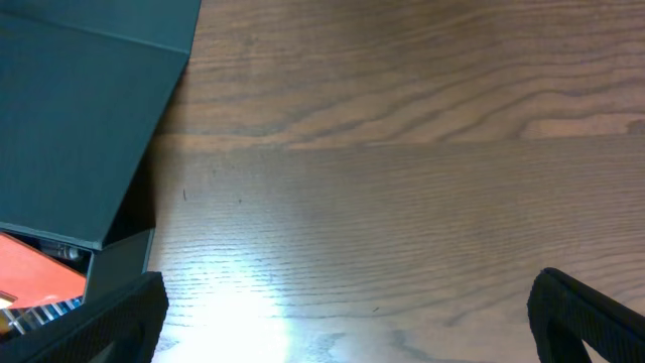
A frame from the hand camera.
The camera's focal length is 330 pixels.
Depth reading at the surface at (x=229, y=94)?
1) 30.3 cm
2) 43.1 cm
3) 61.4 cm
1)

Would the surface at (x=197, y=215) be more than 20 cm from the camera in this shot?
1) No
2) Yes
2)

Less than 20 cm from the camera: is that where the surface at (x=553, y=27) is?
1) No
2) Yes
1)

What's the camera's distance to the surface at (x=584, y=156)?
1) 48.8 cm
2) 30.8 cm
3) 19.4 cm
4) 77.3 cm
2)

Find the distance between the surface at (x=553, y=27) and the surface at (x=584, y=156).
1) 7.2 cm
2) 21.3 cm
3) 12.4 cm
3)

i need the depth for the surface at (x=425, y=43)
1) 30.1 cm
2) 15.1 cm
1)

